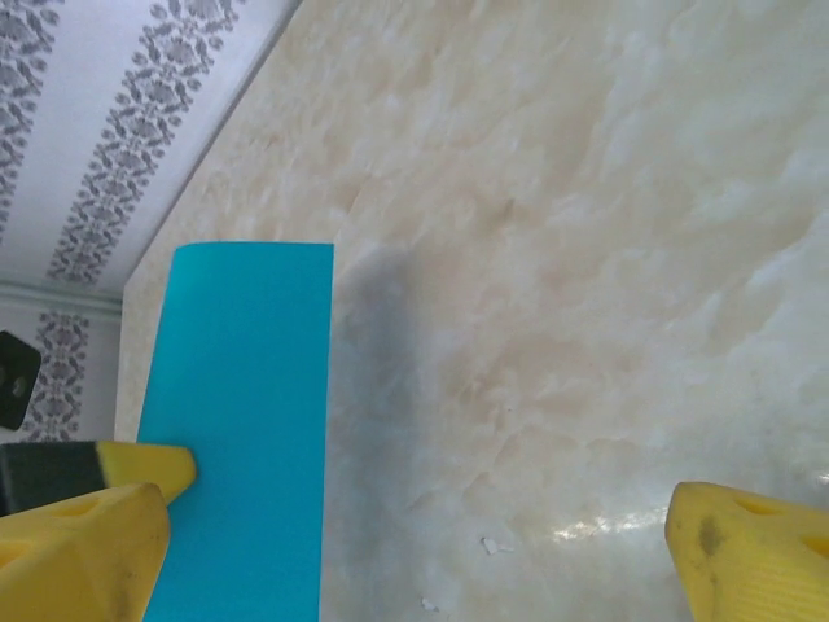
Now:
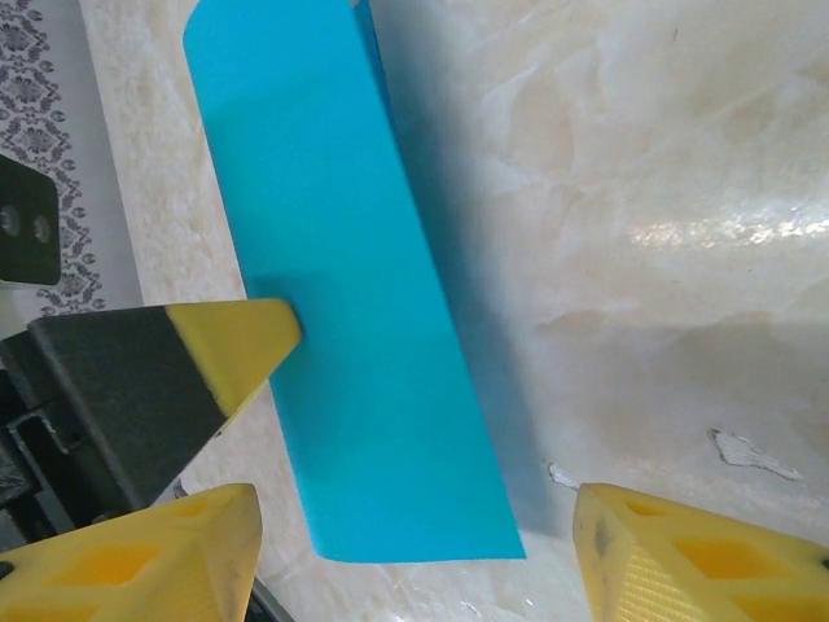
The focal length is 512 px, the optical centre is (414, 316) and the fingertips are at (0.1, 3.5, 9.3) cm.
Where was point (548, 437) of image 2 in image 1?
[419, 578]
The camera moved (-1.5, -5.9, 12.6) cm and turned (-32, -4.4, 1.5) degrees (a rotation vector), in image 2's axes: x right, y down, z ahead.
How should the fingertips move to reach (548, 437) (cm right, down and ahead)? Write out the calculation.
Match in image 1: (419, 578)
Lens distortion: small
Corrected for the turn = (419, 578) rotated by (32, 4.4, -1.5) degrees = (459, 272)
Parallax in y = 272 − 437 = -165 px
Pixels from centre = 272 − 316 = -44 px
Depth = (focal length × move down − pixels from centre × move ahead) ÷ parallax = (512 × (-5.9) − (-44) × 12.6) ÷ (-165) = (-3020.8 − (-554.4)) ÷ (-165) = -2466.4 ÷ (-165) = 14.9 cm
Right of the camera = (x − centre x) × depth ÷ focal length = (548 − 414) × 14.9 ÷ 512 = 3.9 cm
Down from the camera = (y − centre y) × depth ÷ focal length = (437 − 316) × 14.9 ÷ 512 = 3.5 cm
From the fingertips = (right, down, depth) − fingertips = (3.9, 3.5, 14.9) − (0.1, 3.5, 9.3) = (3.8, 0.0, 5.6) cm
Between the fingers? no
